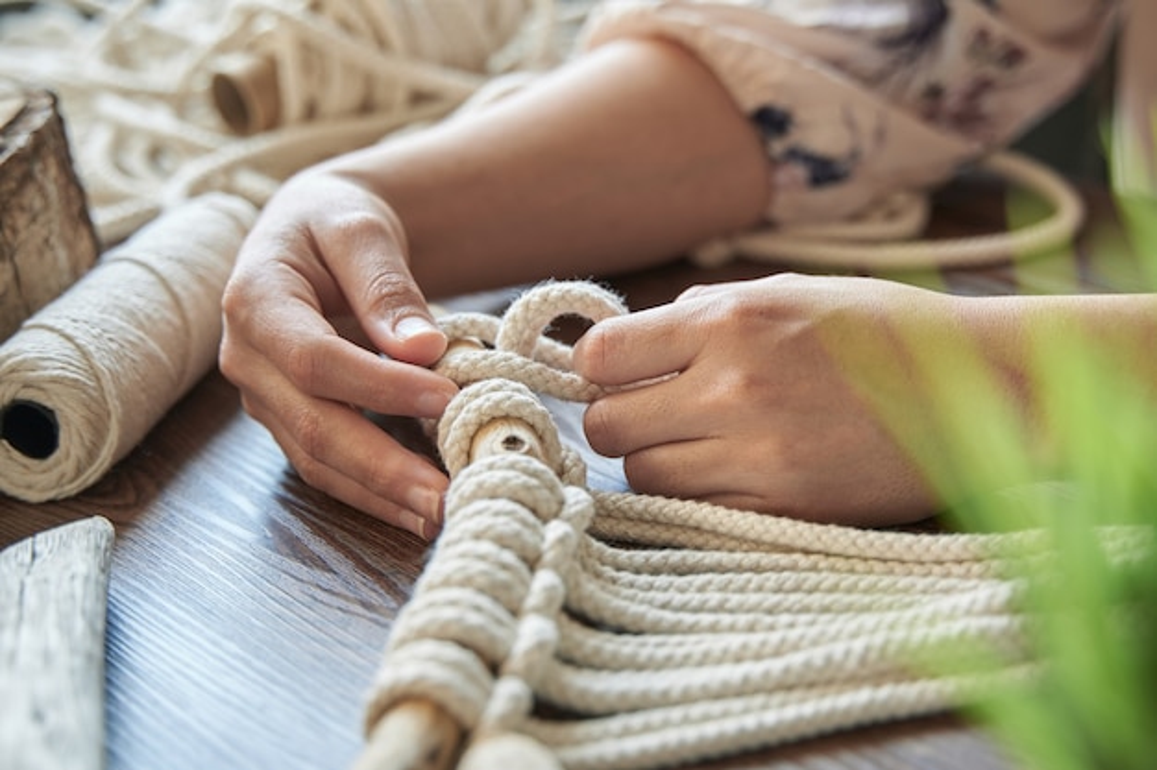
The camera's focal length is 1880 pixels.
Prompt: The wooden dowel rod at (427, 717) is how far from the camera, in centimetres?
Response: About 52.1 cm.

